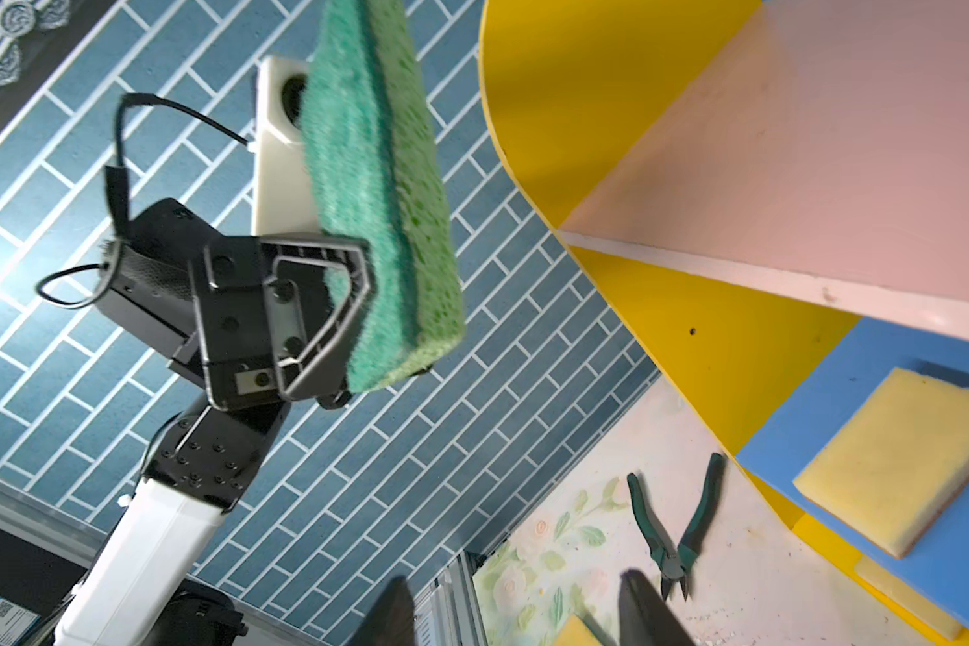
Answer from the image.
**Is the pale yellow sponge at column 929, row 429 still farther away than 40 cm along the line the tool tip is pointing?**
No

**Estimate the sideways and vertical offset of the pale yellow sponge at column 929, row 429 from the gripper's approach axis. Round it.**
Right 29 cm / down 9 cm

